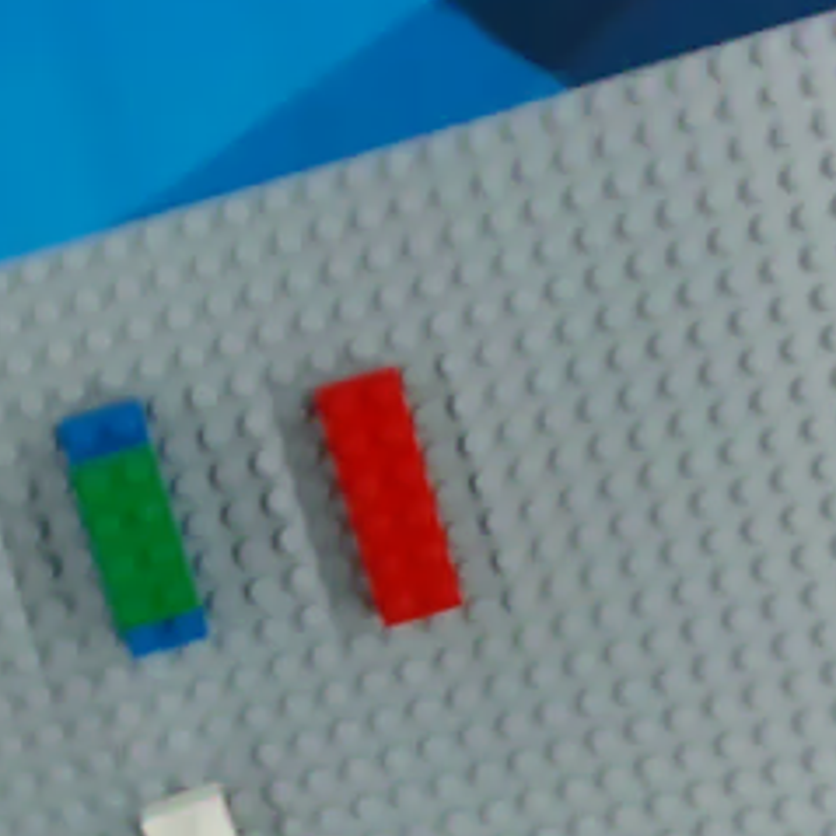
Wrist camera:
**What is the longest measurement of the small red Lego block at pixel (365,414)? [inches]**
Roughly 1.9 in at its longest.

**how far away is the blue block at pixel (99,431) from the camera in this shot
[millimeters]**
About 298 mm.

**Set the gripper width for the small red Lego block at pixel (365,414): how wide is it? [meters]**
Approximately 0.016 m.

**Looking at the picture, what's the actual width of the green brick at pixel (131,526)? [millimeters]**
16 mm, roughly.

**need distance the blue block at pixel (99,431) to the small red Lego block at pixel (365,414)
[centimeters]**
They're about 5.0 cm apart.

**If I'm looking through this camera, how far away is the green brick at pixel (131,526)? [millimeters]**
The depth is 292 mm.

